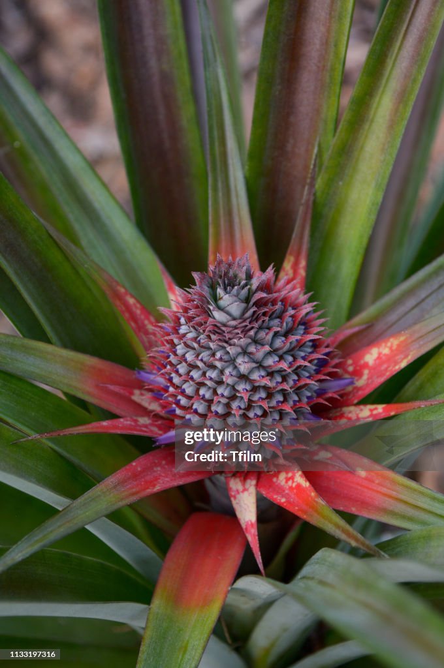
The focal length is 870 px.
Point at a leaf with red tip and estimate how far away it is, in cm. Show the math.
Location: (115, 427)
Opposite edges: (23, 440), (171, 423)
Span in pixels = √((171 − 23)² + (440 − 423)²) = 149 px
Physical span ≈ 6.5 cm
Depth = focal length × physical span ÷ span in pixels = 870 × 6.5 ÷ 149 = 38.0 cm
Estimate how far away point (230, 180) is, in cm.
41.0
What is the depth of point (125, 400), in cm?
39.5
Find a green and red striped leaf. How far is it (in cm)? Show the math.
Location: (308, 505)
Opposite edges: (262, 473), (379, 553)
Span in pixels = √((379 − 262)² + (553 − 473)²) = 142 px
Physical span ≈ 5.6 cm
Depth = focal length × physical span ÷ span in pixels = 870 × 5.6 ÷ 142 = 34.3 cm
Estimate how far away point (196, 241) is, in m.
0.478
